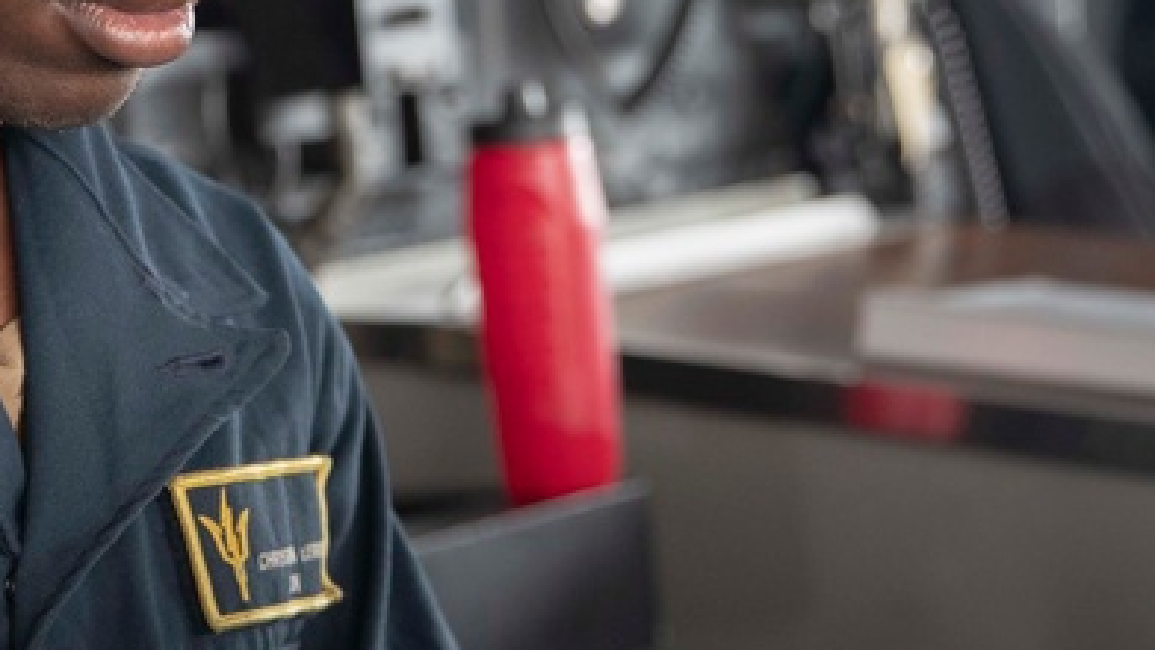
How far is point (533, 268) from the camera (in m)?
2.348
